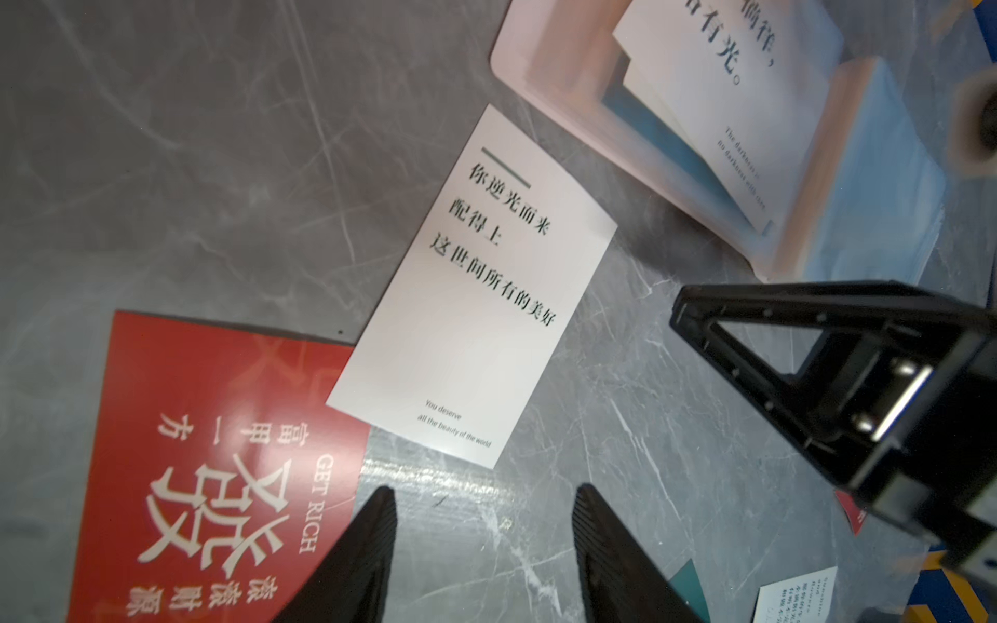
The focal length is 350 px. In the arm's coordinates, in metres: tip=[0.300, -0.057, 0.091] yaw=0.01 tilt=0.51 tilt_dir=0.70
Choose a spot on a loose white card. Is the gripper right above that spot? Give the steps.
Loose white card: pixel (474, 292)
Spot straight below the gripper: (424, 397)
Offset right in the image ≈ 0.025 m
Offset up in the image ≈ 0.046 m
Image right, in the arm's axes = (cos(yaw), sin(yaw)) = (cos(0.01), sin(0.01)) = (1.000, 0.010)
Image up, in the arm's axes = (-sin(yaw), cos(yaw)) = (-0.010, 1.000)
Move = offset right × image right + offset up × image up = 0.025 × (1.000, 0.010) + 0.046 × (-0.010, 1.000) = (0.025, 0.046) m
Target = tip + move = (0.300, -0.057) + (0.025, 0.046) = (0.325, -0.011) m
Distance to move = √(0.025² + 0.046²) = 0.052 m
Lined up (within 0.02 m)? 0.052 ≥ 0.02, so no
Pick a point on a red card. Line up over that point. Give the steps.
Red card: pixel (215, 474)
Spot straight below the gripper: (424, 397)
Offset right in the image ≈ -0.082 m
Offset up in the image ≈ -0.016 m
Image right, in the arm's axes = (cos(yaw), sin(yaw)) = (cos(0.01), sin(0.01)) = (1.000, 0.010)
Image up, in the arm's axes = (-sin(yaw), cos(yaw)) = (-0.010, 1.000)
Move = offset right × image right + offset up × image up = -0.082 × (1.000, 0.010) + (-0.016) × (-0.010, 1.000) = (-0.082, -0.017) m
Target = tip + move = (0.300, -0.057) + (-0.082, -0.017) = (0.218, -0.074) m
Distance to move = √((-0.082)² + (-0.017)²) = 0.084 m
Lined up before the move (within 0.02 m)? 0.084 ≥ 0.02, so no
